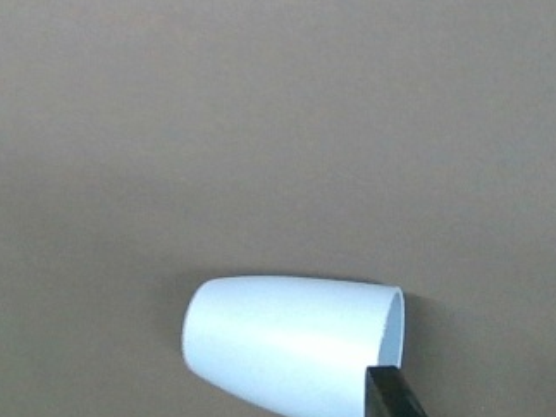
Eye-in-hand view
Could you check which is nearer to the camera, the point at 50,54 or the point at 370,311? Tell me briefly.
Answer: the point at 370,311
Please tell me the depth of the point at 379,123 as seen from the camera. (Unit: inches) Tell me briefly.
Answer: That's 14.3 in.
Let me know the depth of the point at 205,371. (Unit: inches) Tell me briefly.
Answer: Around 14.2 in.
